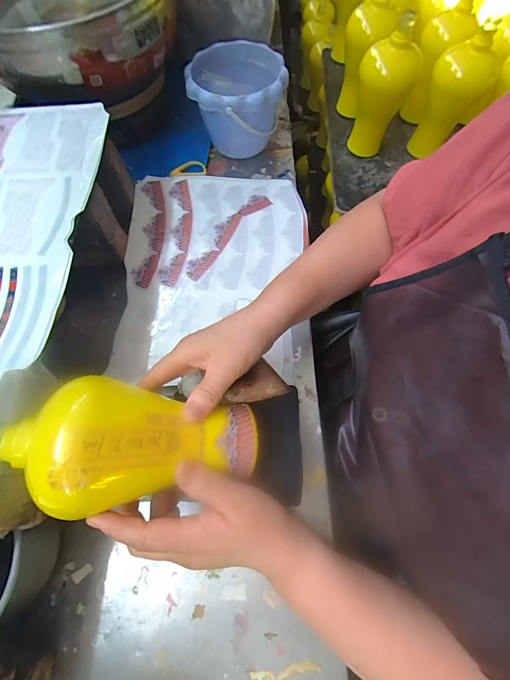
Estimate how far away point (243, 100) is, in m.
0.454
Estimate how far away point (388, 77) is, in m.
0.528
